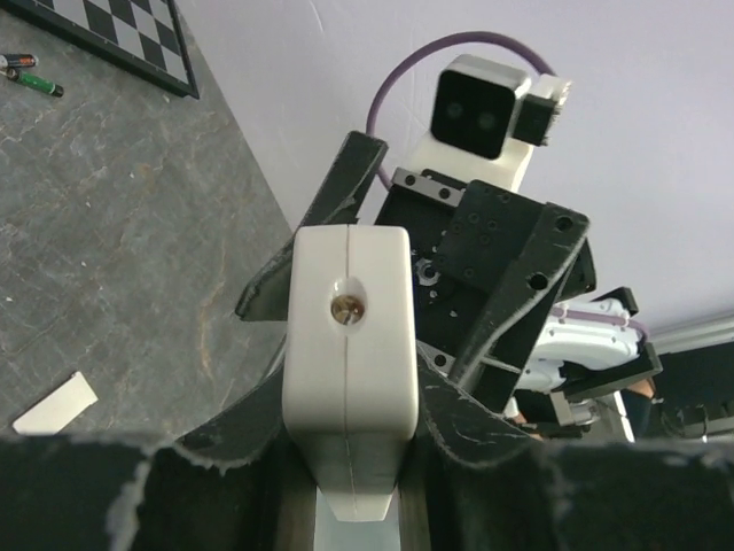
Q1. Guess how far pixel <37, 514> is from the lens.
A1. 31 mm

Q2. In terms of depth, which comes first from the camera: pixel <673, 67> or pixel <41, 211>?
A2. pixel <41, 211>

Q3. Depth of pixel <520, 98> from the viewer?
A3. 240 mm

